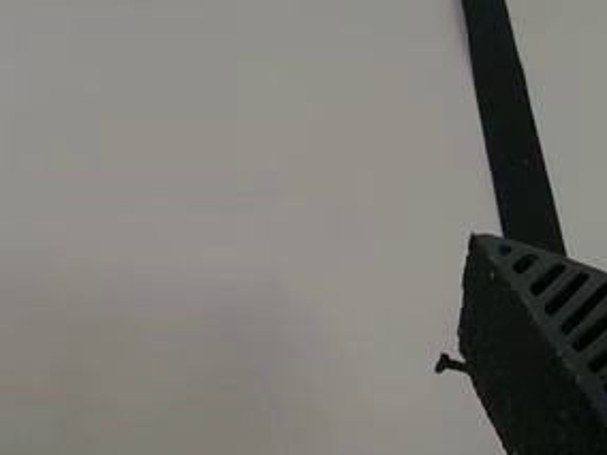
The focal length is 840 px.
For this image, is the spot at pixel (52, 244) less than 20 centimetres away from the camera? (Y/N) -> N
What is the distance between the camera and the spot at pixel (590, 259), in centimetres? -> Roughly 35 centimetres.
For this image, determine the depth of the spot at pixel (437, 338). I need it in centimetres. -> It's 32 centimetres away.
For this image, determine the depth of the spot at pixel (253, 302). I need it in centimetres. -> Looks like 33 centimetres.
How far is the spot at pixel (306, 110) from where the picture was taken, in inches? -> Depth: 16 inches.
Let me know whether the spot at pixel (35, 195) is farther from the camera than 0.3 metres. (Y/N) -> Y
